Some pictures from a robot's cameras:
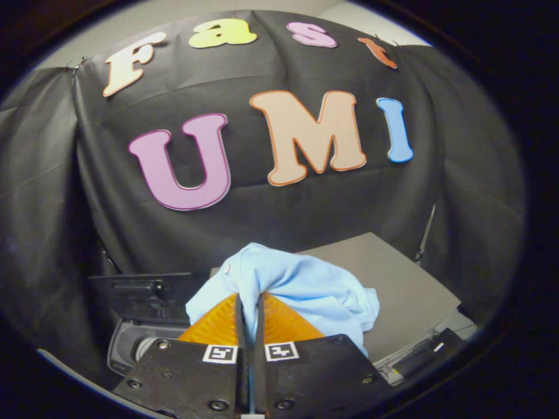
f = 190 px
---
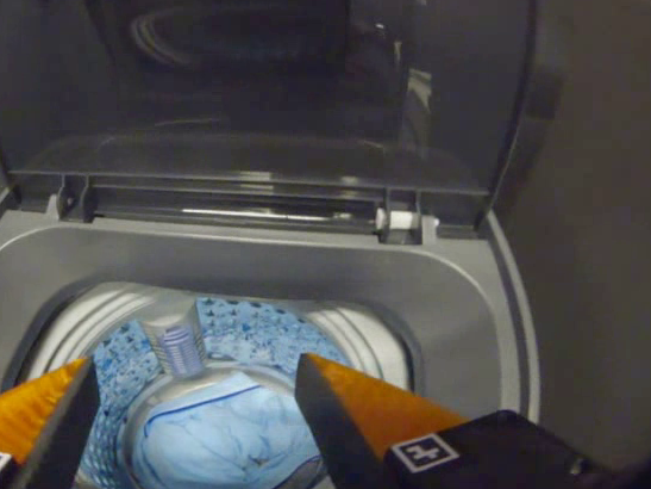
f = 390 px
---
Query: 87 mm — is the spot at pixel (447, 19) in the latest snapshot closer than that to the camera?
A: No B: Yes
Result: A
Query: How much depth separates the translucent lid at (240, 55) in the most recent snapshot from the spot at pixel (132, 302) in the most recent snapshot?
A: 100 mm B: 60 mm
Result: B
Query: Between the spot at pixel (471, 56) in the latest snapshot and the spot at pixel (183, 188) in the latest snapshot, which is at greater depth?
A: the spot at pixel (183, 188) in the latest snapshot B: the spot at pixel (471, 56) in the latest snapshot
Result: A
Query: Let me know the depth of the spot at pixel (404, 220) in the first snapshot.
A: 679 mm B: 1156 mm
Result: A
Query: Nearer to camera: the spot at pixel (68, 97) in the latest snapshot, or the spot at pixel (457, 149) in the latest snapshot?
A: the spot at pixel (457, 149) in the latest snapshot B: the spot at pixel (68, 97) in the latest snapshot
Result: B
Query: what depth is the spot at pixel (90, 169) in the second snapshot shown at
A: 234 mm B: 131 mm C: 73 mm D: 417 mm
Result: A
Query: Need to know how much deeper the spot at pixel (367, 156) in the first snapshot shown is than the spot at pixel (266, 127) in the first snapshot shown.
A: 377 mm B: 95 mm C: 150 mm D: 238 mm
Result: B
